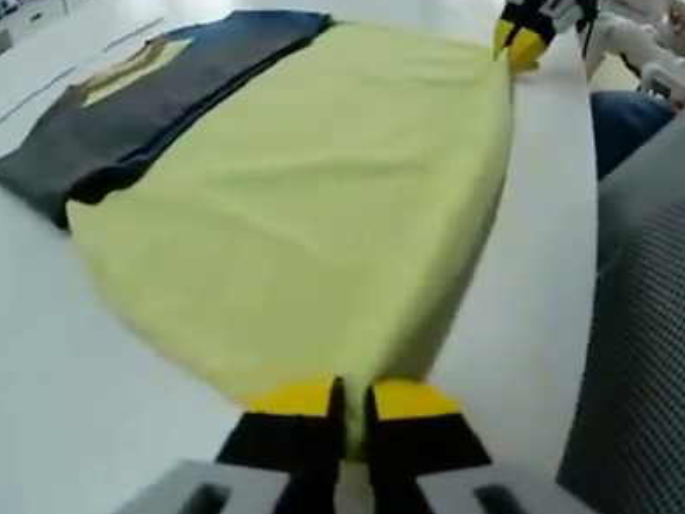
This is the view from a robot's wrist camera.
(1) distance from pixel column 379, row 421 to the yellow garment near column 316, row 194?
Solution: Looks like 12.9 centimeters.
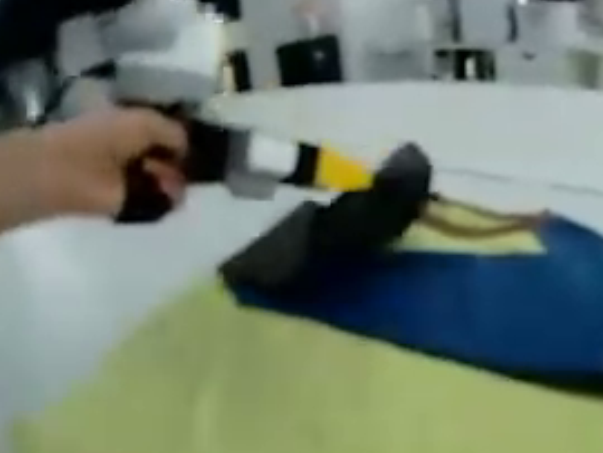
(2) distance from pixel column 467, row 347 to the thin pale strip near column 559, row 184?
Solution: Looks like 29.1 centimeters.
